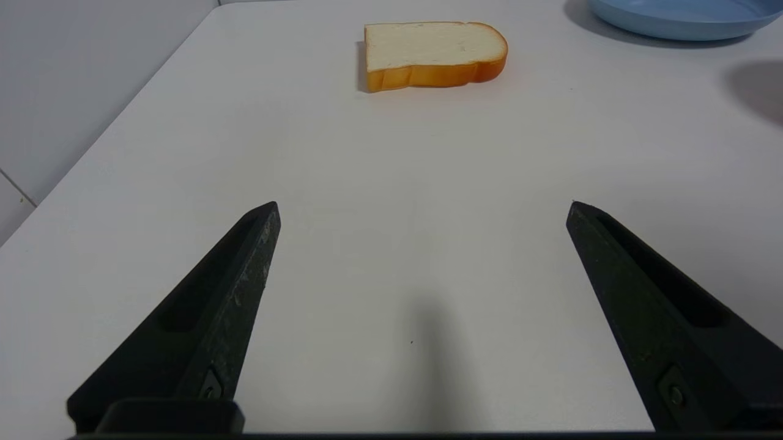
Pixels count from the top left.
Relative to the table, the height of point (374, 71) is 0.8 inches.
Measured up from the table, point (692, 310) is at 3.9 inches.
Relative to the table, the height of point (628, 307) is 3.5 inches.
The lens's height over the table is 6.7 inches.
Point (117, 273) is 0.0 inches above the table.
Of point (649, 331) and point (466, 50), point (466, 50) is lower.
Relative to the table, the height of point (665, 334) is 3.8 inches.
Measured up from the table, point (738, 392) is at 4.1 inches.
